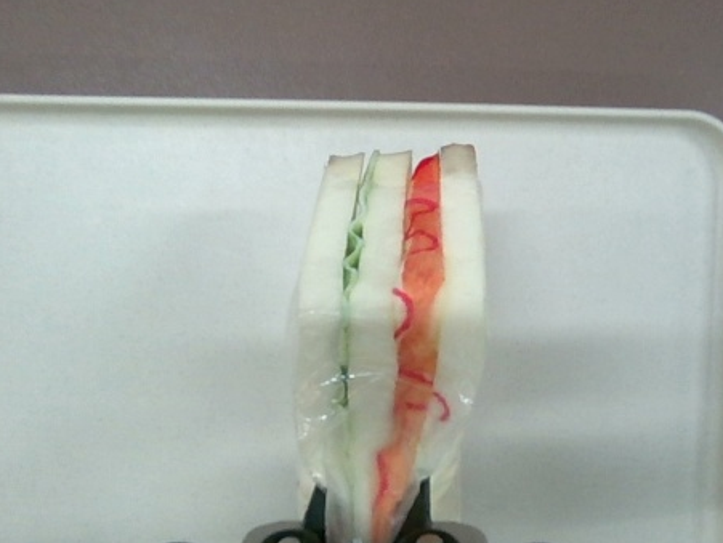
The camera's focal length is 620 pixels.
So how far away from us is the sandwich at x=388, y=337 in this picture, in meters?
About 0.137 meters
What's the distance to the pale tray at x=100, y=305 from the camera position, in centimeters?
About 27.5 centimeters
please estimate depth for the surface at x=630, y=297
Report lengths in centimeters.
About 28.2 centimeters
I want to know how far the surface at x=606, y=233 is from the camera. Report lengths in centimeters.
About 28.0 centimeters
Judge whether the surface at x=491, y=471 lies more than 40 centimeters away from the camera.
Nope
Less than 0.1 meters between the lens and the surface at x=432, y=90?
Nope
